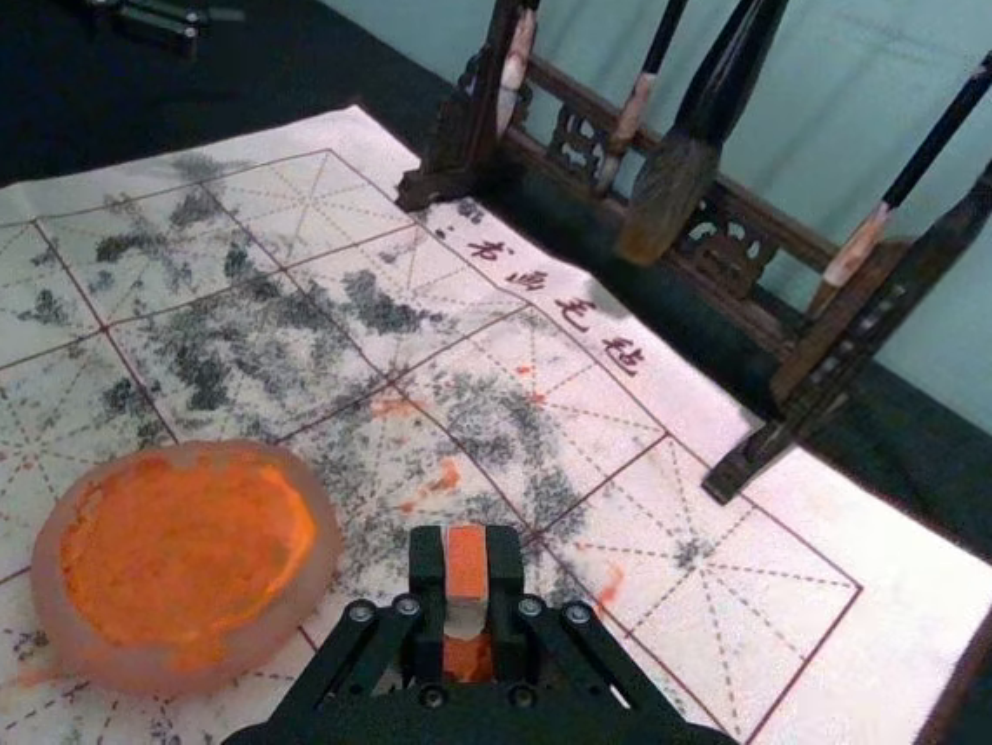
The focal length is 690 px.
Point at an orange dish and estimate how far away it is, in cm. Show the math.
Pixel: (185, 557)
Edge pixels: (36, 595), (339, 542)
Apparent span = √((339 − 36)² + (595 − 542)²) = 308 px
True span ≈ 9.8 cm
Depth = focal length × true span / apparent span = 690 × 9.8 / 308 = 22.0 cm
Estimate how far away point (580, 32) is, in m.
0.487
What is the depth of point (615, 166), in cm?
35.1
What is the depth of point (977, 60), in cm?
32.6
